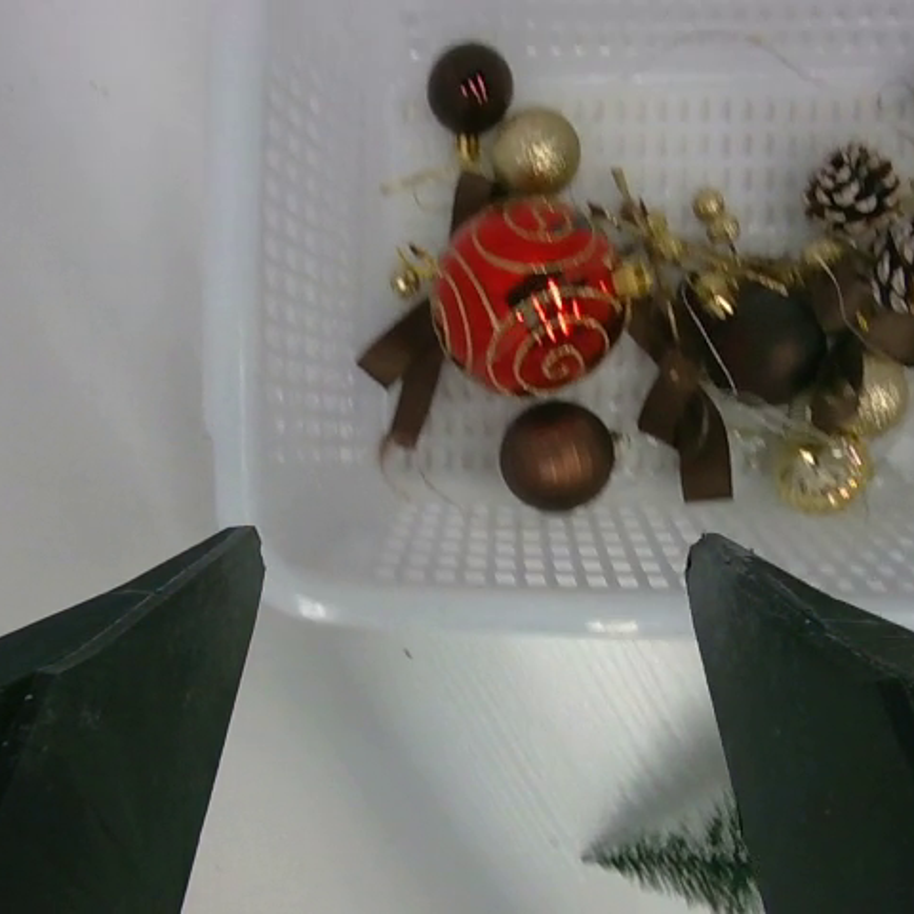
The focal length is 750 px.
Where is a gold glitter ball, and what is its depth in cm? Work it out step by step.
Position in the image: (537, 147)
Edge pixels: (490, 151), (579, 151)
Apparent size = 579 − 490 = 89 px
Actual size ≈ 3.7 cm
Depth = focal length × actual size / apparent size = 750 × 3.7 / 89 = 31.2 cm
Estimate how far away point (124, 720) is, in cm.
9.3
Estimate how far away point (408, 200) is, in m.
0.335
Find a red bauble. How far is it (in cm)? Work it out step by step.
Position in the image: (528, 305)
Edge pixels: (459, 366), (595, 230)
Apparent size = √((595 − 459)² + (366 − 230)²) = 192 px
Actual size ≈ 7.1 cm
Depth = focal length × actual size / apparent size = 750 × 7.1 / 192 = 27.7 cm
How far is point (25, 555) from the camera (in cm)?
35.4
